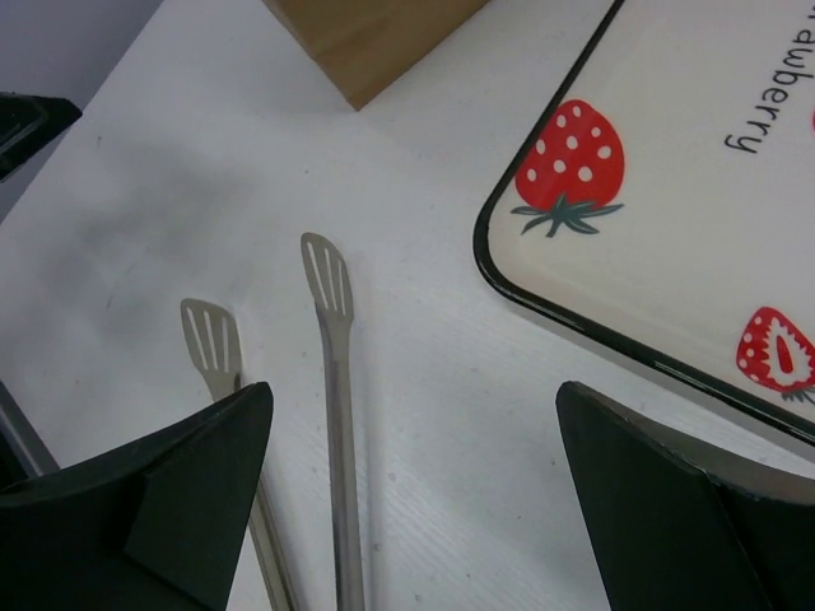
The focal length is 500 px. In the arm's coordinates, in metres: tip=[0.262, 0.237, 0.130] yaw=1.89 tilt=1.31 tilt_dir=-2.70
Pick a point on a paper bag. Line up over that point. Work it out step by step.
Paper bag: at (363, 43)
Spot straight below the gripper: (511, 435)
Offset right in the picture ≈ -0.071 m
Offset up in the picture ≈ 0.258 m
Picture right, in the arm's axes = (cos(yaw), sin(yaw)) = (cos(1.89), sin(1.89)) = (-0.314, 0.949)
Picture up, in the arm's axes = (-sin(yaw), cos(yaw)) = (-0.949, -0.314)
Move = offset right · picture right + offset up · picture up = -0.071 · (-0.314, 0.949) + 0.258 · (-0.949, -0.314) = (-0.223, -0.148) m
Goal = tip + move = (0.262, 0.237) + (-0.223, -0.148) = (0.039, 0.089) m
Length of the move = √((-0.223)² + (-0.148)²) = 0.268 m
Already lined up (within 0.02 m)? 0.268 ≥ 0.02, so no
